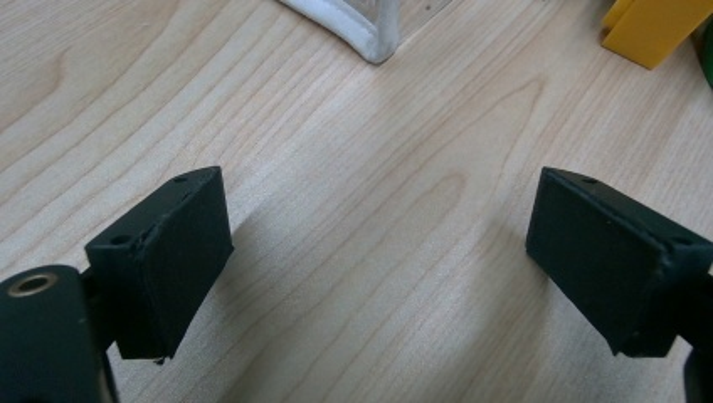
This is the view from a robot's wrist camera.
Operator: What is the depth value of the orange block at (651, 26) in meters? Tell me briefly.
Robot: Close to 0.115 metres.
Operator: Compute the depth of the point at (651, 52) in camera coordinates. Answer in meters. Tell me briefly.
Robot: About 0.121 metres from the camera.
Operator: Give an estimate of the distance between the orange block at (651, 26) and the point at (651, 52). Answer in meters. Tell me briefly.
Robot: Straight line: 0.010 metres.
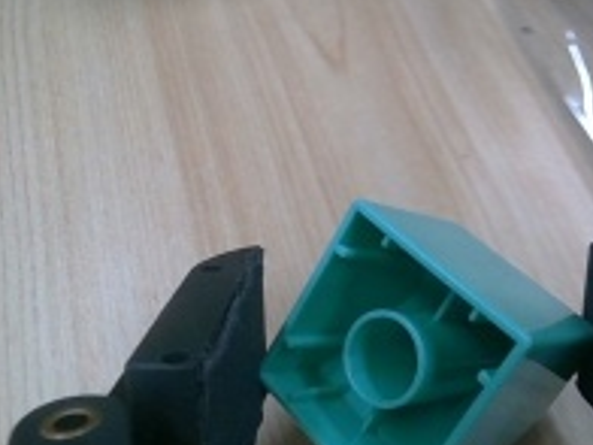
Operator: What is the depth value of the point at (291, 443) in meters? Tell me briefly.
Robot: Close to 0.110 metres.
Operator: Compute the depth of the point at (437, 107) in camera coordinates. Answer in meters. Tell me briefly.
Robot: About 0.151 metres from the camera.
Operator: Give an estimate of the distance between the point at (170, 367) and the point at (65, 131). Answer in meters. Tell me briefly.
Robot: Straight line: 0.104 metres.
